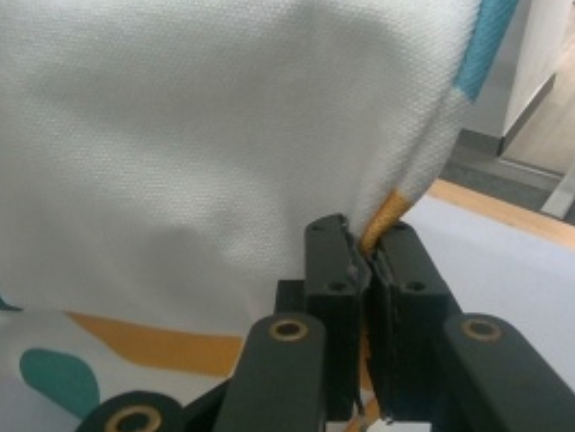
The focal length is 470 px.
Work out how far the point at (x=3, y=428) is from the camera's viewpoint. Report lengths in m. 0.283
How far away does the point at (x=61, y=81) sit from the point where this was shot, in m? 0.142
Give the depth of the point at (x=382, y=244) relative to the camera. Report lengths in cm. 9.3
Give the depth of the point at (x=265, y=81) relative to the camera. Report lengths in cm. 10.1
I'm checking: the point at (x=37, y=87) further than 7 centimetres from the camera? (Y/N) Y
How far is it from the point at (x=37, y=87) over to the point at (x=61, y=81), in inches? 0.4
